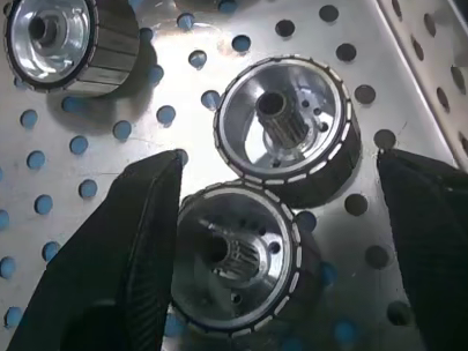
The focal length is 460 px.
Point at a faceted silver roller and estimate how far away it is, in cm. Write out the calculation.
Position in the image: (71, 29)
Edges: (6, 29), (137, 37)
Span in the image = √((137 - 6)² + (37 - 29)²) = 131 px
Physical span ≈ 3.9 cm
Distance from the camera = focal length · physical span / span in the image = 460 · 3.9 / 131 = 13.7 cm
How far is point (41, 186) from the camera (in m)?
0.14
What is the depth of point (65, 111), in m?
0.15
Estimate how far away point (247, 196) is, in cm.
11.8
